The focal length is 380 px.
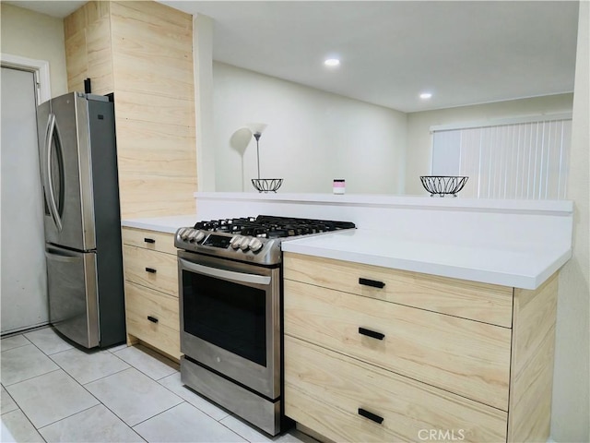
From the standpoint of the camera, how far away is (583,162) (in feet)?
4.86

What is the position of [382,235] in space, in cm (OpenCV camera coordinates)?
(44, 7, 193)

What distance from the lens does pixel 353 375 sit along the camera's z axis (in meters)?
1.45

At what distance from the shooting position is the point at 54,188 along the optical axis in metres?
2.66

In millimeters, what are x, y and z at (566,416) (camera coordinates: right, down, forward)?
(1128, 810, 1575)

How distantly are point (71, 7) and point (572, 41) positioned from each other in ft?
13.8

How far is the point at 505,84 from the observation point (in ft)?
16.1

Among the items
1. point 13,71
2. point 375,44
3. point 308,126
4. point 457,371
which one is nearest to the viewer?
point 457,371

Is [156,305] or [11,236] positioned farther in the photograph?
[11,236]

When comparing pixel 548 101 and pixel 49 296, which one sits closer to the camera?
pixel 49 296

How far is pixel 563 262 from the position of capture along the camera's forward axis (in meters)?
1.42

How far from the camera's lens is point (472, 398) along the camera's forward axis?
116 centimetres

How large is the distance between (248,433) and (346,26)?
2.95 m

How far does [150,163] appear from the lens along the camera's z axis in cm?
278

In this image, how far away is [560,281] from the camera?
1.53 m

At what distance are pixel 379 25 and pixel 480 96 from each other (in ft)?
10.7

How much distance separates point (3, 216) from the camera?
288 cm

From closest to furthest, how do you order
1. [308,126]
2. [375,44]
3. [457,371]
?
[457,371] → [375,44] → [308,126]

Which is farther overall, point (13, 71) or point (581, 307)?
point (13, 71)

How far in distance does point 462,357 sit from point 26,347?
288 cm

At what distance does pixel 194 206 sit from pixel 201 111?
76 centimetres

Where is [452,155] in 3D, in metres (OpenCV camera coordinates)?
(2.68, -1.12, 6.46)

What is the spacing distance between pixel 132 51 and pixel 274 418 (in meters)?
2.49
